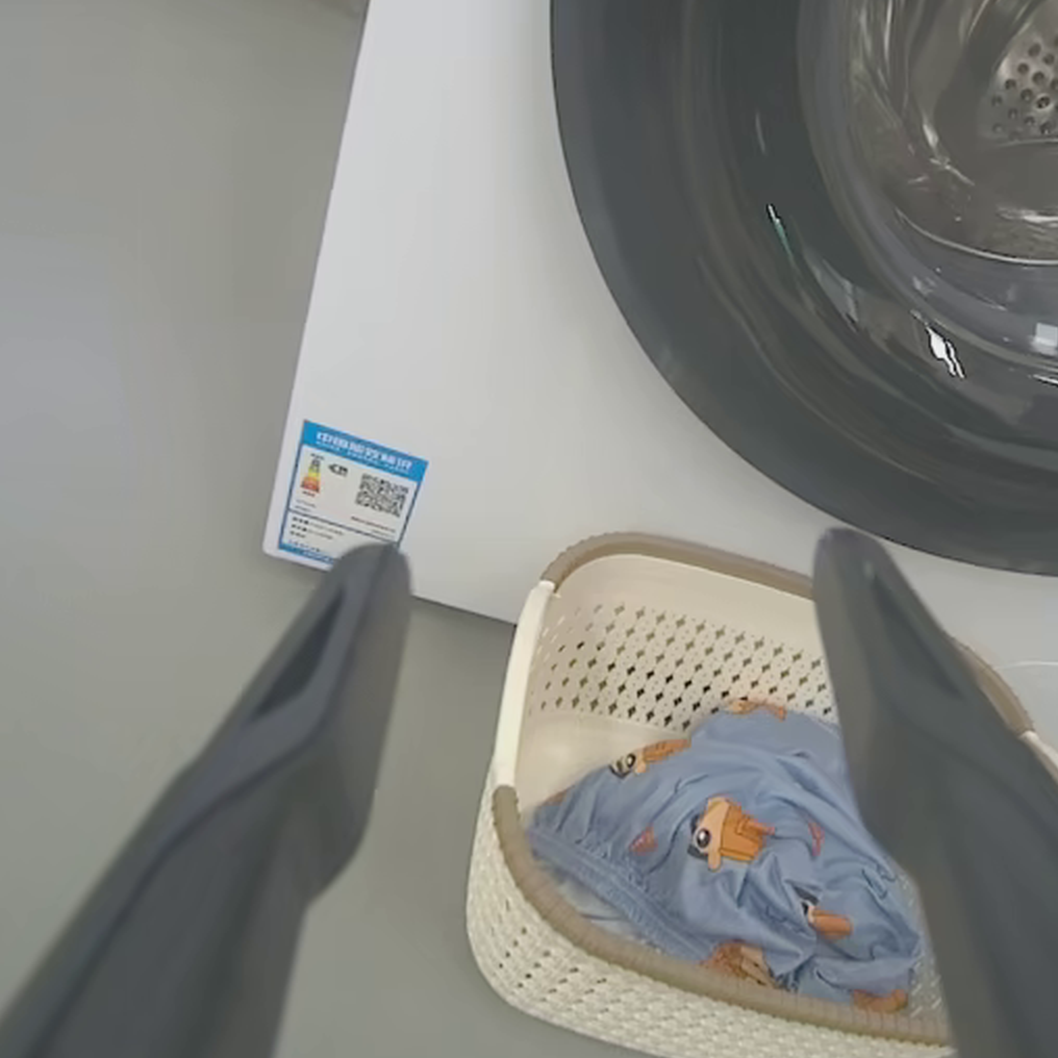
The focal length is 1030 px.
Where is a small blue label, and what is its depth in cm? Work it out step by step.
Position in the image: (350, 507)
Edge pixels: (290, 486), (407, 523)
Apparent size = sqrt((407 - 290)**2 + (523 - 486)**2) = 123 px
True size ~ 6.1 cm
Distance from the camera = focal length * true size / apparent size = 1030 * 6.1 / 123 = 51.1 cm
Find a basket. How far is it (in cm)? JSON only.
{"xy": [665, 632], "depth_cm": 56.3}
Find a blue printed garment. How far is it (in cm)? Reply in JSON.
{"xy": [711, 836], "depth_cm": 46.7}
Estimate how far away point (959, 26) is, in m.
0.413
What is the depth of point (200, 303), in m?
0.693
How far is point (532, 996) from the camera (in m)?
0.428
